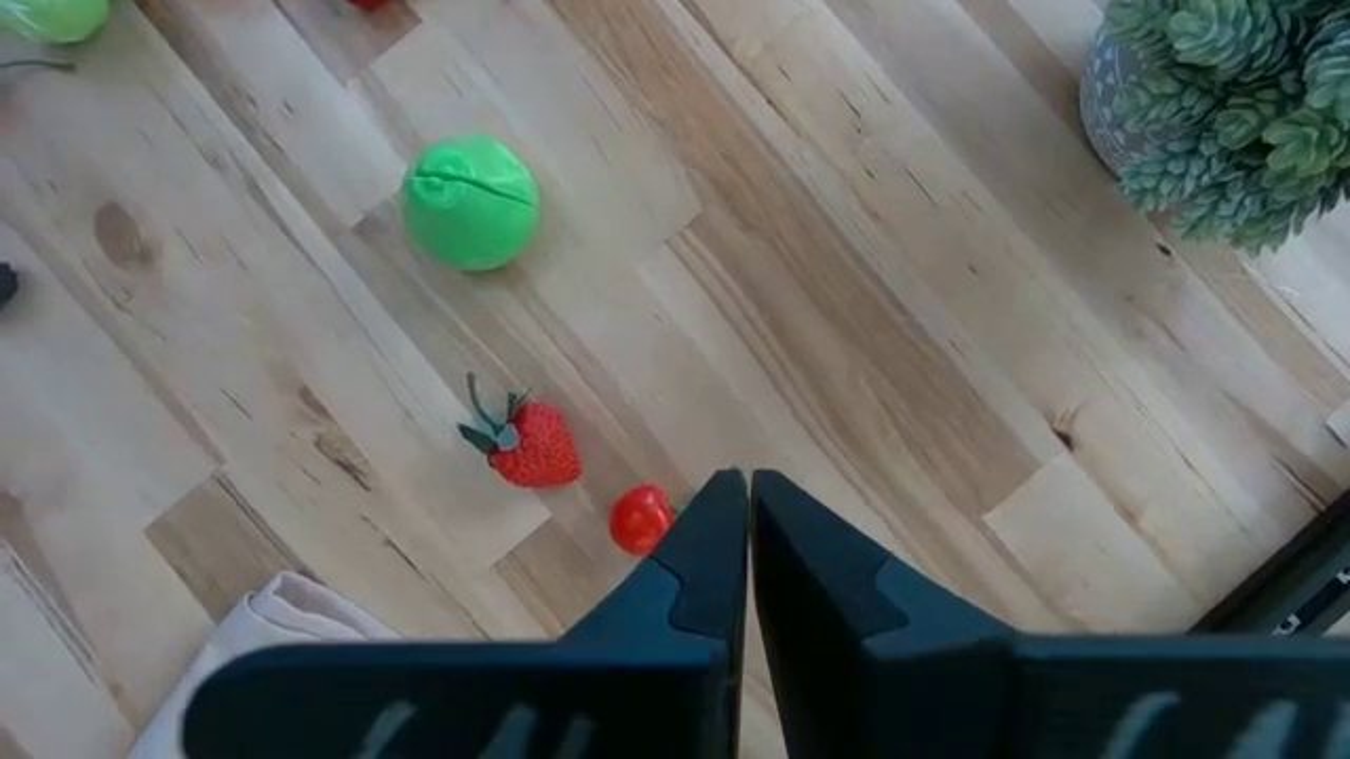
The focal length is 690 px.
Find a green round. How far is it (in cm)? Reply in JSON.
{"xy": [471, 190], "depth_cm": 22.8}
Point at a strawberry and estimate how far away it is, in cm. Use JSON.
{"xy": [522, 441], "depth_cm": 25.4}
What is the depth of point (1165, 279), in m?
0.280
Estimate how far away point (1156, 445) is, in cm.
27.8
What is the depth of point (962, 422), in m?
0.278
